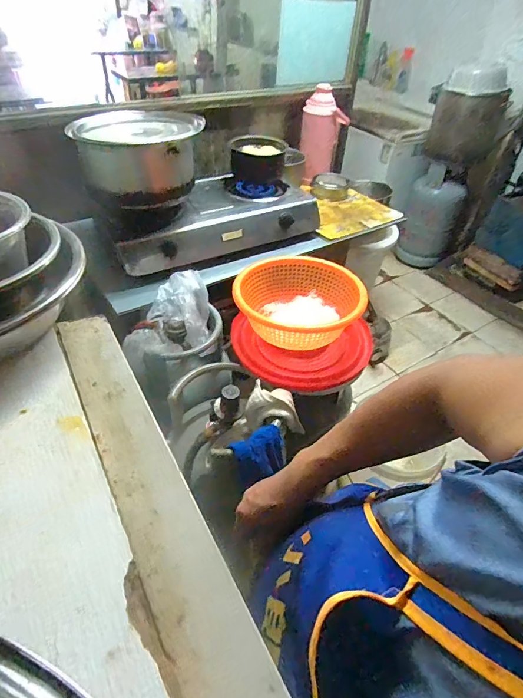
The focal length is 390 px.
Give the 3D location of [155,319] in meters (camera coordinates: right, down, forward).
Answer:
(-0.284, -0.080, 1.053)

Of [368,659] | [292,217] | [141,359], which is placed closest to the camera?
[368,659]

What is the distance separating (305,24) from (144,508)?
6.052 ft

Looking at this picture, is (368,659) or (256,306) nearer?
(368,659)

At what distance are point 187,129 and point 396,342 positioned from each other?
4.147ft

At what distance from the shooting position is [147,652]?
16.1 cm

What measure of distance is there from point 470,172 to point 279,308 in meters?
1.504

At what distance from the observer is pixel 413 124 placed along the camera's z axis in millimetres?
2271

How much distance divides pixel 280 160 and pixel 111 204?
2.002 ft

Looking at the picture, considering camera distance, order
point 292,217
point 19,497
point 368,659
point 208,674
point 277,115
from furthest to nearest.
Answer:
point 277,115 → point 292,217 → point 368,659 → point 19,497 → point 208,674

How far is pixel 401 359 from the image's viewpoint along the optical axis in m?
1.828

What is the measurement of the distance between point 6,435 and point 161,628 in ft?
0.463

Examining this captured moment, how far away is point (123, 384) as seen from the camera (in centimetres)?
30.0

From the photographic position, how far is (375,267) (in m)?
1.804

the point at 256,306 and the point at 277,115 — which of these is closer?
the point at 256,306

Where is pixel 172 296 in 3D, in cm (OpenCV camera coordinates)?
(-24.0, -14.2, 105.7)

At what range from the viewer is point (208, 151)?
5.088 feet

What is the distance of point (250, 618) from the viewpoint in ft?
0.622

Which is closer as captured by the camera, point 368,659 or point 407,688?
point 407,688

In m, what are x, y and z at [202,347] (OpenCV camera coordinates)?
(-0.161, -0.004, 1.079)

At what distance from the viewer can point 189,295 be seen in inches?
41.50

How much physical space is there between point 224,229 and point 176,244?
0.156 m

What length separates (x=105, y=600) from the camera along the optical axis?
173mm
